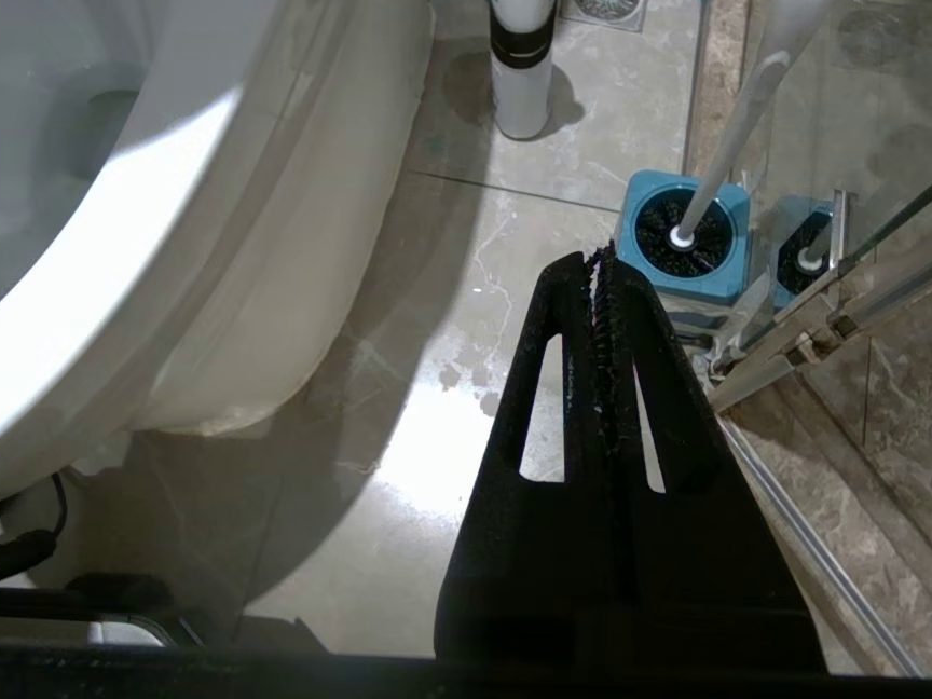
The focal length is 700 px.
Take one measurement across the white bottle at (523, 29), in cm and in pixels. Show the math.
True size: about 5.7 cm
Edges: (491, 27), (552, 31)
Size in pixels = sqrt((552 - 491)^2 + (31 - 27)^2) = 61 px
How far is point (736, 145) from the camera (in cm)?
43.8
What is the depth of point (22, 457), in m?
0.29
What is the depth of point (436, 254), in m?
0.76
